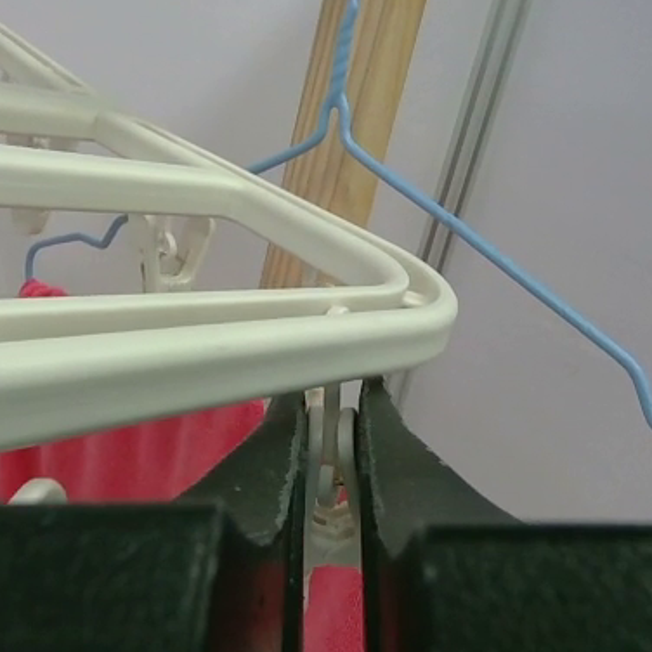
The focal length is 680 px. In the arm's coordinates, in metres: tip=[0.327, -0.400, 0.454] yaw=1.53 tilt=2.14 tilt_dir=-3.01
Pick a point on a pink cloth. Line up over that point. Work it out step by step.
Pink cloth: pixel (146, 462)
Going straight down, the gripper lands at: (334, 383)
Error right in the image ~ -0.062 m
Error up in the image ~ 0.150 m (measured parallel to the ground, though from here the point appears below the landing spot)
Image right, in the arm's axes = (cos(yaw), sin(yaw)) = (cos(1.53), sin(1.53)) = (0.041, 0.999)
Image up, in the arm's axes = (-sin(yaw), cos(yaw)) = (-0.999, 0.041)
Move = error right * image right + error up * image up = -0.062 * (0.041, 0.999) + 0.150 * (-0.999, 0.041) = (-0.152, -0.056) m
New position = tip + move = (0.327, -0.400) + (-0.152, -0.056) = (0.175, -0.456) m
Length of the move = sqrt((-0.152)**2 + (-0.056)**2) = 0.162 m
Lined up already (within 0.02 m)? 0.162 >= 0.02, so no
